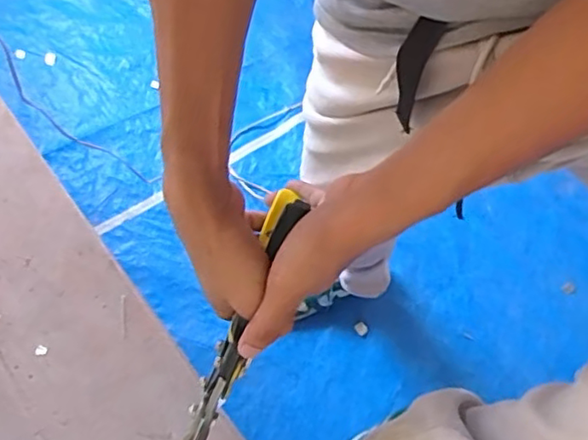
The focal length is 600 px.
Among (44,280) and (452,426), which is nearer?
(452,426)

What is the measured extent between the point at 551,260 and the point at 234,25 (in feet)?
4.22

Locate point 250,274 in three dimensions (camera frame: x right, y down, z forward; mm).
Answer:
(-29, 35, 398)

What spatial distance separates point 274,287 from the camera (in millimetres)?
392

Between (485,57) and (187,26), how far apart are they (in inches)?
7.40

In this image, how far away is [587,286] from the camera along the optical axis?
1436 millimetres

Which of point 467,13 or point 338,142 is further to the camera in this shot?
point 338,142

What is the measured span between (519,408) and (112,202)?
4.104 feet

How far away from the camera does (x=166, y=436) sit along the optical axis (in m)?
0.54

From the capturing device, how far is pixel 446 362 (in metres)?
1.34

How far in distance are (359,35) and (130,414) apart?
38.2cm

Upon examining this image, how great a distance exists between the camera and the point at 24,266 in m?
0.59

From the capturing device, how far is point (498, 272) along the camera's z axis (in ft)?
4.71

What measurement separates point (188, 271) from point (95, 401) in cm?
84.8

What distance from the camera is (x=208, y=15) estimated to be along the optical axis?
13.94 inches

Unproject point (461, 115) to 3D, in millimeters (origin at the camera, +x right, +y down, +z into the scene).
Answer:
(96, -61, 346)

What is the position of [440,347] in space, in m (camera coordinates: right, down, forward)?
(0.323, 0.281, 1.357)

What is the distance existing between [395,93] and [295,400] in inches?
37.42

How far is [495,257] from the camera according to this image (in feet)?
4.75

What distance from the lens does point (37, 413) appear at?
0.54 metres
